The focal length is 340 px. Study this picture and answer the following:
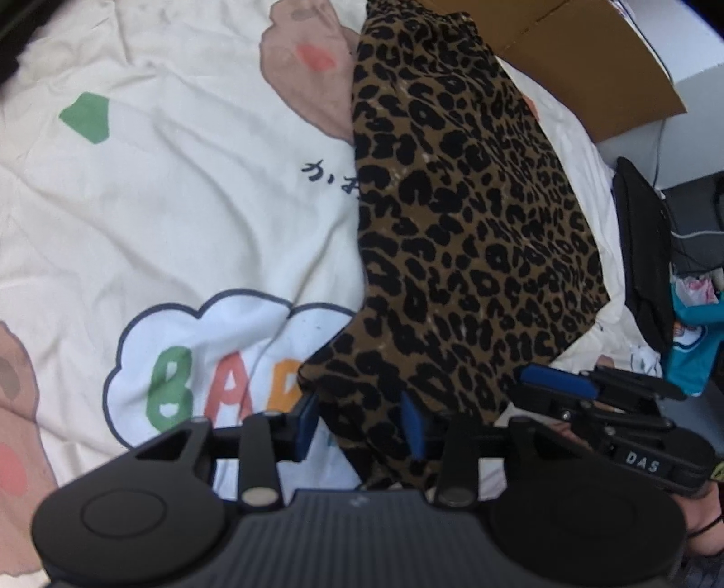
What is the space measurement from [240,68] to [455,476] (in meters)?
0.274

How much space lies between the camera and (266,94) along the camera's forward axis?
200 millimetres

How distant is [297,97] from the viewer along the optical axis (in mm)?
212

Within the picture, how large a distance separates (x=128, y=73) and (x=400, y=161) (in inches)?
8.73

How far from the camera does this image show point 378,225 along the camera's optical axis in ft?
0.745

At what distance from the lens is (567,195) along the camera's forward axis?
340mm

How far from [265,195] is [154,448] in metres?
0.166

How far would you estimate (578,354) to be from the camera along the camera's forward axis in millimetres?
317

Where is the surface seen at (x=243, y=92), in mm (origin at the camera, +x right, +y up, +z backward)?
(-80, 159, -191)

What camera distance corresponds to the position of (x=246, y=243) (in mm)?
192

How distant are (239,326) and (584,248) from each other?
40.1cm

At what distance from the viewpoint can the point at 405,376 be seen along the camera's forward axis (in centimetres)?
22.7

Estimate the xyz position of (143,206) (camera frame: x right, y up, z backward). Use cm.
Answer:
(-12.3, 6.4, -15.9)

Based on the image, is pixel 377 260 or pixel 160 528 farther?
pixel 377 260

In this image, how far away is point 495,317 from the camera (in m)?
0.273

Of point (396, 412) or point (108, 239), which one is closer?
point (108, 239)

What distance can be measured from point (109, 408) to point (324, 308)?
14.7cm

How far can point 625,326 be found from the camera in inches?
15.62

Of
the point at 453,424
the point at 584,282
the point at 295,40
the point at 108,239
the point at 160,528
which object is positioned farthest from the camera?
the point at 584,282

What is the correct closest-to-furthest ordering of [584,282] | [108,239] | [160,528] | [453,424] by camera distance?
[160,528]
[453,424]
[108,239]
[584,282]

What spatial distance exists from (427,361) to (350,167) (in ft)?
0.499

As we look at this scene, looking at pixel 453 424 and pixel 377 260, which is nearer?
pixel 453 424

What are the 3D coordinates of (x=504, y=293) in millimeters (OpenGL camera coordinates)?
(132, 21, -278)
